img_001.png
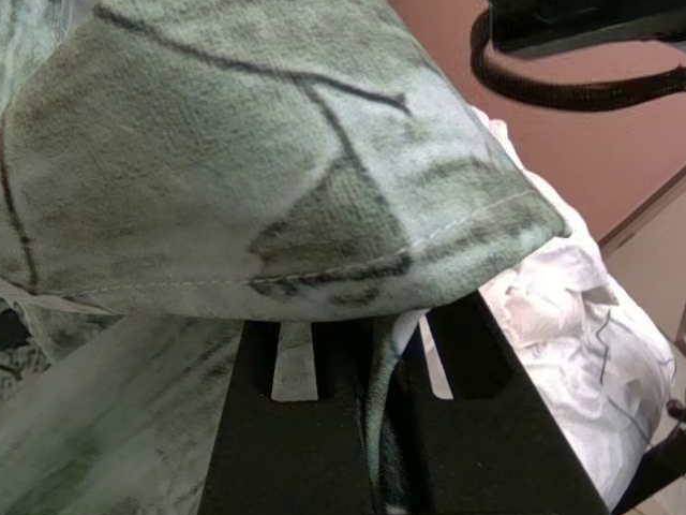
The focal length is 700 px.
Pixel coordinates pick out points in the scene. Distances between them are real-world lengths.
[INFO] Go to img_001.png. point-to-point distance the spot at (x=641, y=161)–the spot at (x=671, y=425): 129 cm
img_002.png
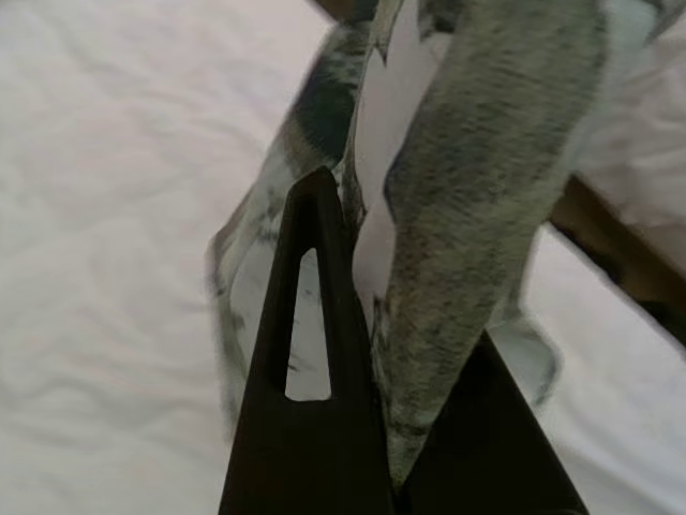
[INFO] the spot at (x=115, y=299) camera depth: 61 cm
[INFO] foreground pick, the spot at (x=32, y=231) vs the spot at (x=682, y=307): The spot at (x=32, y=231)
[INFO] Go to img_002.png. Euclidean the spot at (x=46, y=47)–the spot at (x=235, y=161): 26 cm
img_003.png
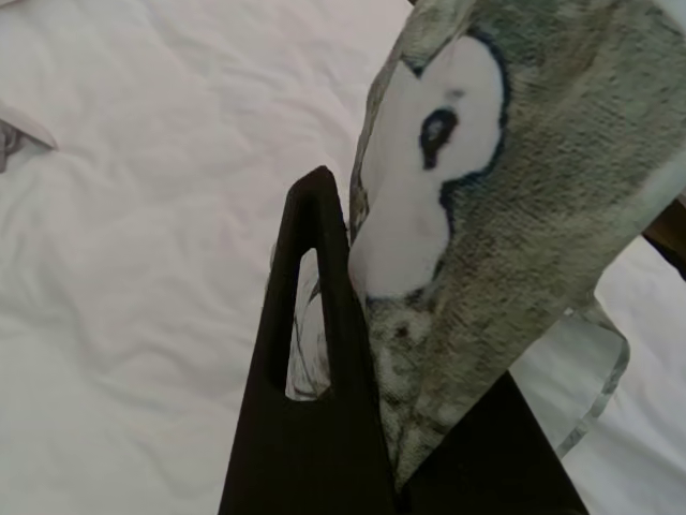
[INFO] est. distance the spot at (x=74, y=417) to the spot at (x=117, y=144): 28 cm
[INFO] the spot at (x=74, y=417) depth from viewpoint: 54 cm
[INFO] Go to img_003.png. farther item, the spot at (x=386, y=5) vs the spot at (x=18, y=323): The spot at (x=386, y=5)
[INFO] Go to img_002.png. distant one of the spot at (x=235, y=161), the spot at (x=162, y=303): The spot at (x=235, y=161)
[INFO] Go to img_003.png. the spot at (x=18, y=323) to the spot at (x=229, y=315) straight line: 18 cm
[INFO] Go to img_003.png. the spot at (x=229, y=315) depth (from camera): 62 cm
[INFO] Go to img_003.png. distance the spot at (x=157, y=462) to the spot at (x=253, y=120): 37 cm
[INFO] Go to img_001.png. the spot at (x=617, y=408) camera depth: 123 cm
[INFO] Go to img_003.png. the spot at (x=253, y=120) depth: 74 cm
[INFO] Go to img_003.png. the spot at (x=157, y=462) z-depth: 54 cm
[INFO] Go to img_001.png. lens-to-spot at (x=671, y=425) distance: 142 cm
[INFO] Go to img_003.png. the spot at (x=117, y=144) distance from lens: 69 cm
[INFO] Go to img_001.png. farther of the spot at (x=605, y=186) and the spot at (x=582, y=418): The spot at (x=605, y=186)
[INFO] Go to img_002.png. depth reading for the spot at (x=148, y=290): 62 cm
